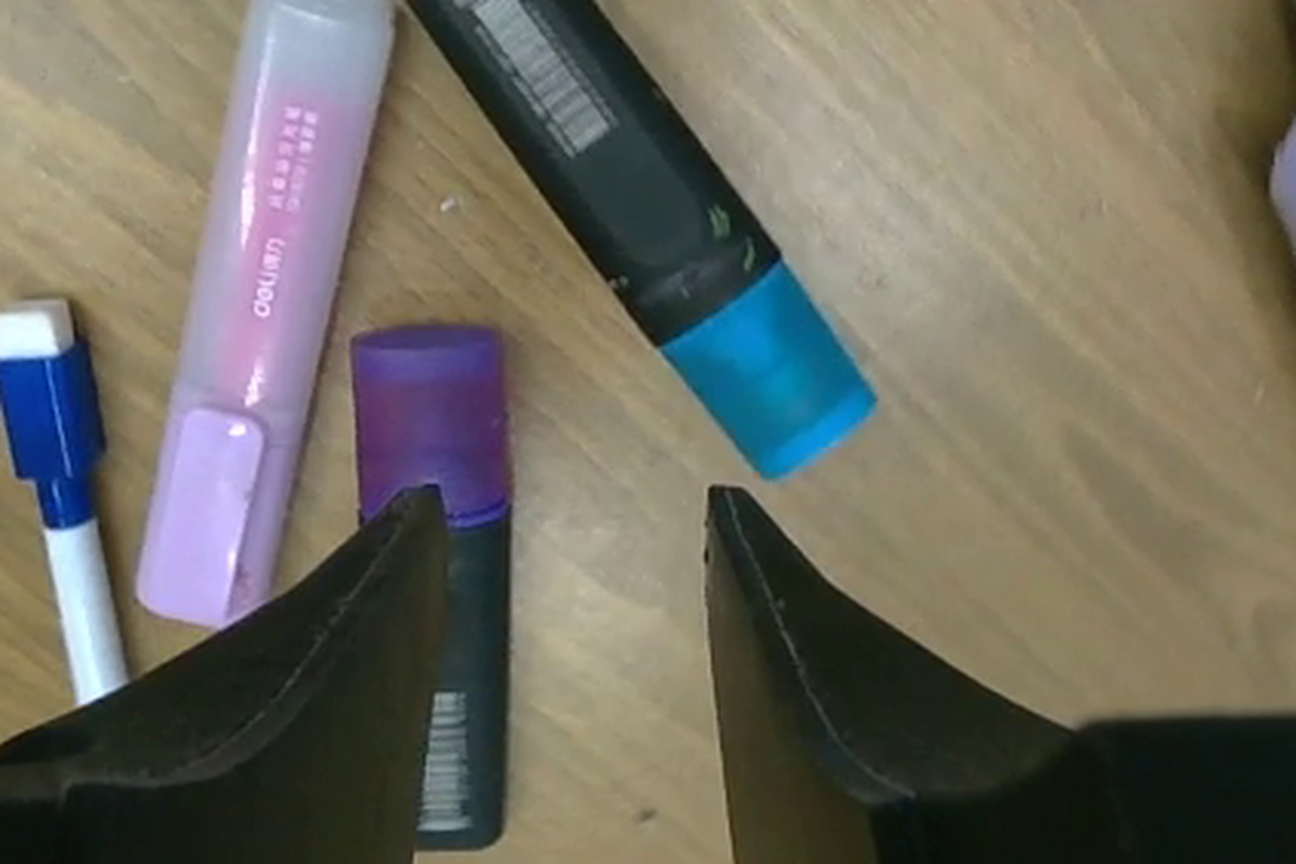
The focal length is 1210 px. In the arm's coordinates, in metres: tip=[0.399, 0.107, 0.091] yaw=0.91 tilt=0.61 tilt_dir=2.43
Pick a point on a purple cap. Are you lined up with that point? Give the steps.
Purple cap: pixel (424, 378)
Going straight down, the gripper lands at: (573, 357)
Offset right in the picture ≈ -0.025 m
Offset up in the picture ≈ 0.001 m
Picture right, in the arm's axes = (cos(yaw), sin(yaw)) = (cos(0.91), sin(0.91)) = (0.614, 0.790)
Picture up, in the arm's axes = (-sin(yaw), cos(yaw)) = (-0.790, 0.614)
Move = offset right * picture right + offset up * picture up = -0.025 * (0.614, 0.790) + 0.001 * (-0.790, 0.614) = (-0.016, -0.019) m
Goal = tip + move = (0.399, 0.107) + (-0.016, -0.019) = (0.383, 0.088) m
Length of the move = sqrt((-0.016)^2 + (-0.019)^2) = 0.025 m
Lined up (within 0.02 m)? 0.025 >= 0.02, so no
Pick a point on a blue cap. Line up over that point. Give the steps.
Blue cap: pixel (767, 363)
Going straight down, the gripper lands at: (573, 357)
Offset right in the picture ≈ 0.033 m
Offset up in the picture ≈ 0.004 m
Picture right, in the arm's axes = (cos(yaw), sin(yaw)) = (cos(0.91), sin(0.91)) = (0.614, 0.790)
Picture up, in the arm's axes = (-sin(yaw), cos(yaw)) = (-0.790, 0.614)
Move = offset right * picture right + offset up * picture up = 0.033 * (0.614, 0.790) + 0.004 * (-0.790, 0.614) = (0.017, 0.029) m
Goal = tip + move = (0.399, 0.107) + (0.017, 0.029) = (0.416, 0.136) m
Length of the move = sqrt(0.017^2 + 0.029^2) = 0.034 m
Lined up before the move (within 0.02 m)? 0.034 >= 0.02, so no
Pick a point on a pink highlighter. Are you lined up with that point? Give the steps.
Pink highlighter: pixel (310, 81)
Going straight down, the gripper lands at: (573, 357)
Offset right in the picture ≈ -0.041 m
Offset up in the picture ≈ 0.050 m
Picture right, in the arm's axes = (cos(yaw), sin(yaw)) = (cos(0.91), sin(0.91)) = (0.614, 0.790)
Picture up, in the arm's axes = (-sin(yaw), cos(yaw)) = (-0.790, 0.614)
Move = offset right * picture right + offset up * picture up = -0.041 * (0.614, 0.790) + 0.050 * (-0.790, 0.614) = (-0.065, -0.002) m
Goal = tip + move = (0.399, 0.107) + (-0.065, -0.002) = (0.334, 0.105) m
Length of the move = sqrt((-0.065)^2 + (-0.002)^2) = 0.065 m
Lined up (within 0.02 m)? 0.065 >= 0.02, so no
